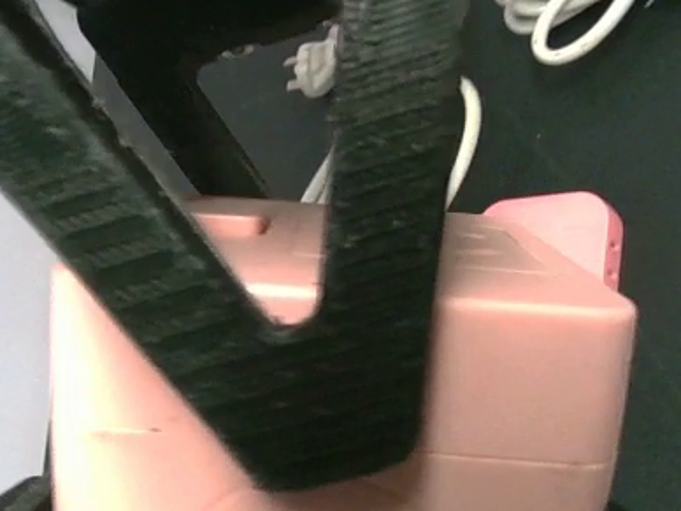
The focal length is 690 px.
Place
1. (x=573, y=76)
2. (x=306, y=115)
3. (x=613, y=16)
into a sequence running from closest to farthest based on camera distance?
(x=613, y=16)
(x=573, y=76)
(x=306, y=115)

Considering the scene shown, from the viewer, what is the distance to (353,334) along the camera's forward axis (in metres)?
0.062

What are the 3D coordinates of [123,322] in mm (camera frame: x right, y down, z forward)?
(-20, 6, 62)

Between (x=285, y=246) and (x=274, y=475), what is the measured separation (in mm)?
28

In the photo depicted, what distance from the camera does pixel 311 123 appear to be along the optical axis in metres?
0.475

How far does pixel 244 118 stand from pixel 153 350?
489mm

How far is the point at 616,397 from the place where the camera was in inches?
2.73

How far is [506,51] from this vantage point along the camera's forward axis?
1.241 ft

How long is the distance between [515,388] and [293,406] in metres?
0.022

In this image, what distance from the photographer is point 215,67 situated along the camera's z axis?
59.1 centimetres

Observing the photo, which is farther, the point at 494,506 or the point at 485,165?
the point at 485,165

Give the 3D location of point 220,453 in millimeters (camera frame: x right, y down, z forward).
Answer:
(-12, 20, 68)

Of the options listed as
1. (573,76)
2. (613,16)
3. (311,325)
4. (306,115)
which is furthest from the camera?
(306,115)

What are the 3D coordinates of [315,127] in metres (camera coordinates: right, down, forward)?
(-0.018, -0.087, 0.471)

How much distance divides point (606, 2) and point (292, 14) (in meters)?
0.260

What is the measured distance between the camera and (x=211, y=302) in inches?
2.39

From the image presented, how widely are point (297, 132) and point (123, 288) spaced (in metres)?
0.432

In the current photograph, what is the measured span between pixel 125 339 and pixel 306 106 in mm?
434

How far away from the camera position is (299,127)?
484 mm

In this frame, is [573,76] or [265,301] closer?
[265,301]

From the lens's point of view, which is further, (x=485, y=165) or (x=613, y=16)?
(x=485, y=165)

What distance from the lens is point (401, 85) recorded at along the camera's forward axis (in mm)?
59

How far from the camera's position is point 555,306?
6.8 centimetres
